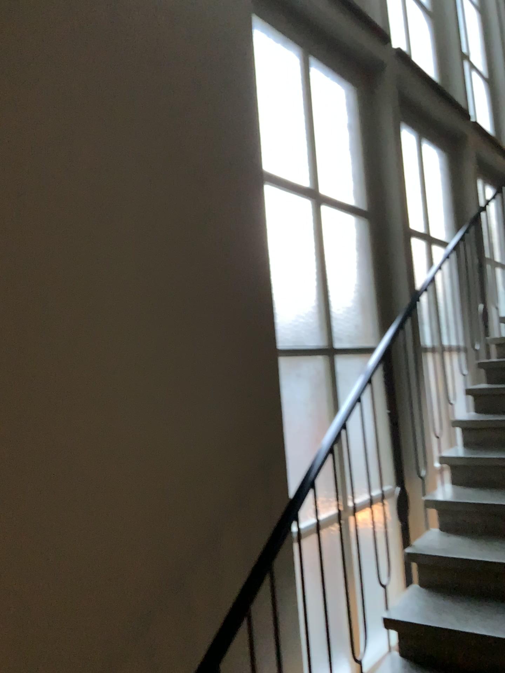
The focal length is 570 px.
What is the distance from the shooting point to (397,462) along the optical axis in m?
3.48

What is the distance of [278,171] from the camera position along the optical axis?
3057mm

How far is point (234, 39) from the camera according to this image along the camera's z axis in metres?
2.35

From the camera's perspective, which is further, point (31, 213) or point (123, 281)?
point (123, 281)

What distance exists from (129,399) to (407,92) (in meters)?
3.52

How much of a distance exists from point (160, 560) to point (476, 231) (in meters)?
3.53

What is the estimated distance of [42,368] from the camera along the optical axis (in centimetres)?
148

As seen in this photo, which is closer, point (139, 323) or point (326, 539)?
point (139, 323)

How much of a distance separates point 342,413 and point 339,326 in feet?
3.95

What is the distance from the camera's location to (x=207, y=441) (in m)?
1.95

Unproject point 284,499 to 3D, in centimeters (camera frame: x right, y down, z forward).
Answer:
(13, 68, 224)

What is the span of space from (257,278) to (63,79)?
1.01 meters

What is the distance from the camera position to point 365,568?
3.17 m

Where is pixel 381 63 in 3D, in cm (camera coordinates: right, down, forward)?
(87, -178, 378)

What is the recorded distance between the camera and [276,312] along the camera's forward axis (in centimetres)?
281

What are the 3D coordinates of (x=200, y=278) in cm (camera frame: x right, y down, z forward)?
(-18, -18, 201)

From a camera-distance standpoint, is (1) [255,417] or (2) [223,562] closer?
(2) [223,562]

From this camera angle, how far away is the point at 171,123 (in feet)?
6.47

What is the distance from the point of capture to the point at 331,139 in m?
3.52

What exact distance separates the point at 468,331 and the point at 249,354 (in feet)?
7.65

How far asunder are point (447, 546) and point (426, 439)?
1.01m

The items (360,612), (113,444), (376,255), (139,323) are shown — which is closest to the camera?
(113,444)

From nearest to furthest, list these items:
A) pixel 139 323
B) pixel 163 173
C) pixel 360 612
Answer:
pixel 139 323, pixel 163 173, pixel 360 612
